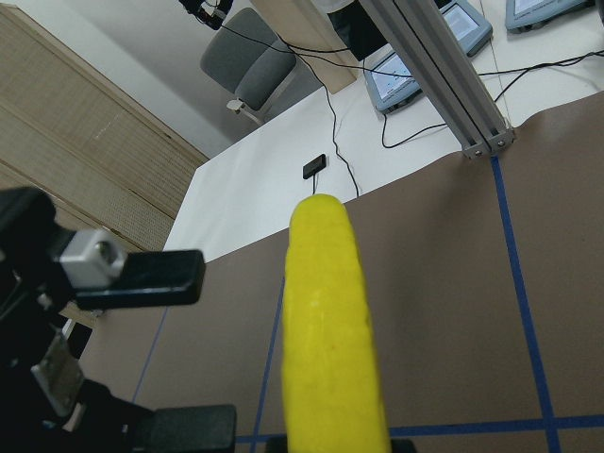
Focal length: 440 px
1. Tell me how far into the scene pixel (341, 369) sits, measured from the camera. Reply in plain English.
0.13 m, roughly.
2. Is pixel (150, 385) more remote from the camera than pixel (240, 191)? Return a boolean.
false
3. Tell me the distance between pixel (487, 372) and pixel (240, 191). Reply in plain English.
1.04 m or so.
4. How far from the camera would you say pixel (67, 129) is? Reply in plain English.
It's roughly 2.05 m from the lens.
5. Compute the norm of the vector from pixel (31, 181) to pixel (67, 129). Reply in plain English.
My estimate is 0.34 m.
